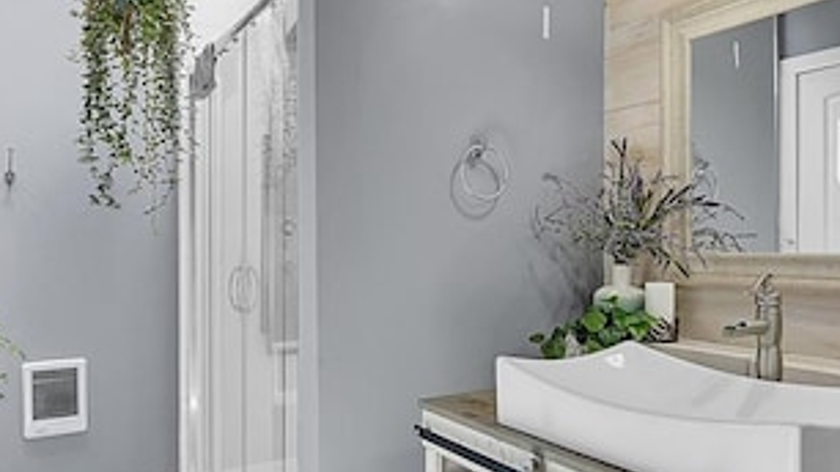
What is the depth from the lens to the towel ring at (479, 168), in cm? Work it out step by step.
Edge pixels: (482, 134), (482, 202)
True span parallel to the image plane ≈ 18.3 cm
Apparent span = 202 - 134 = 68 px
Focal length ≈ 730 px
Depth = focal length × true span / apparent span = 730 × 18.3 / 68 = 196.5 cm
